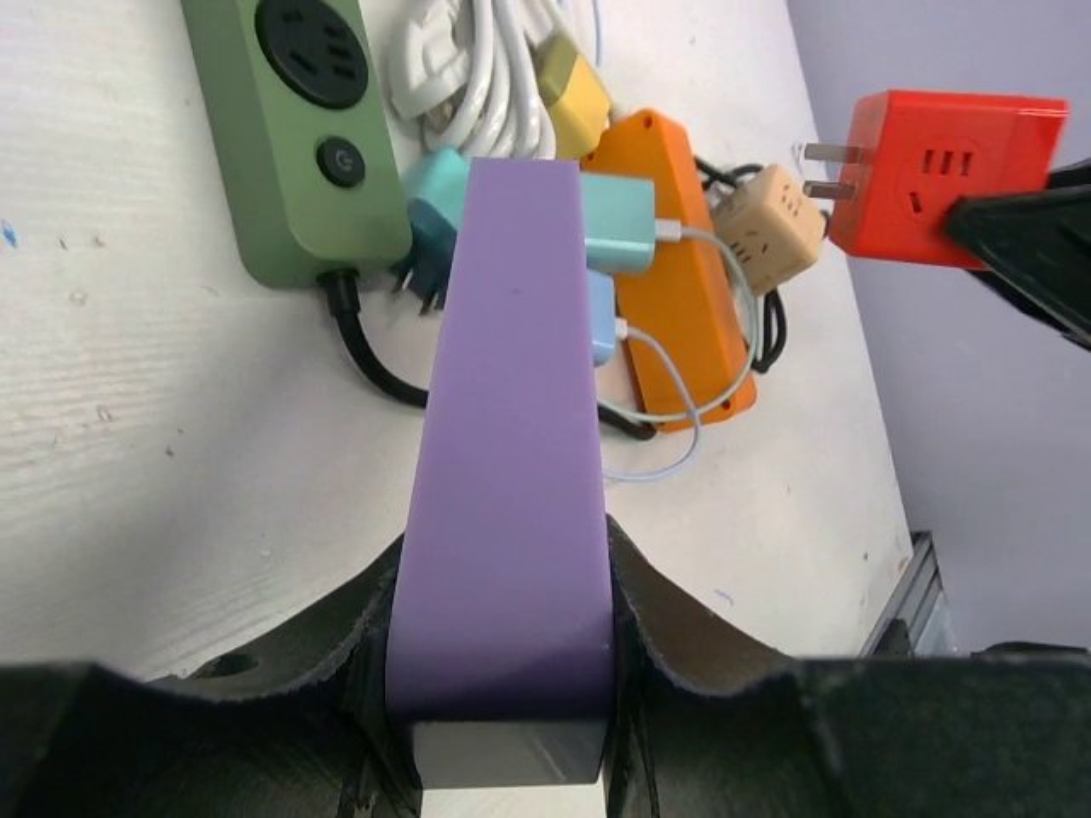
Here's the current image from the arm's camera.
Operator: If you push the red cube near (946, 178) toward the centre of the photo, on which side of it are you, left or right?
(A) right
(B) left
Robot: (A)
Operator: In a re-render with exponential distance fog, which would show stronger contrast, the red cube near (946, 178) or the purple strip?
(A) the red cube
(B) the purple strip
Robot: (B)
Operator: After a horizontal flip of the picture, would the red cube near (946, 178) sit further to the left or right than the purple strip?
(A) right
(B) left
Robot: (B)
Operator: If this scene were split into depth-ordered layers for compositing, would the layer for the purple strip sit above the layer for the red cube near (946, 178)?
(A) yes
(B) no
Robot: (A)
